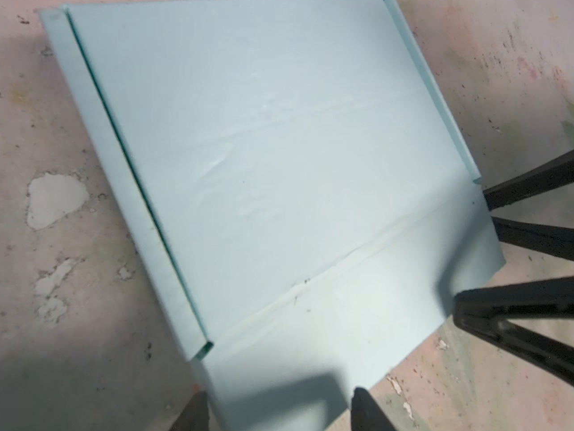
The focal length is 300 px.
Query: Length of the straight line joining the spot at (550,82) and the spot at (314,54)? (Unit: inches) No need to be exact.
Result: ~13 inches
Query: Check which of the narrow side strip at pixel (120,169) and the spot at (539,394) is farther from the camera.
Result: the spot at (539,394)
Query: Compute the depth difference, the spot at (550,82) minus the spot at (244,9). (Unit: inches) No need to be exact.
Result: ~8 inches
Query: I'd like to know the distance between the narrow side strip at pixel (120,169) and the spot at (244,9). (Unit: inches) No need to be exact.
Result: ~3 inches
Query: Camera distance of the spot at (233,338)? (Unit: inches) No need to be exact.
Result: ~3 inches
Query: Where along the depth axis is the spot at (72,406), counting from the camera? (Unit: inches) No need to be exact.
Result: ~4 inches
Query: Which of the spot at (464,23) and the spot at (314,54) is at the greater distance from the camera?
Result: the spot at (464,23)
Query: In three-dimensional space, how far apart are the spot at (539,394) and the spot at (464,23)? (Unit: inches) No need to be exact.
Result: ~11 inches
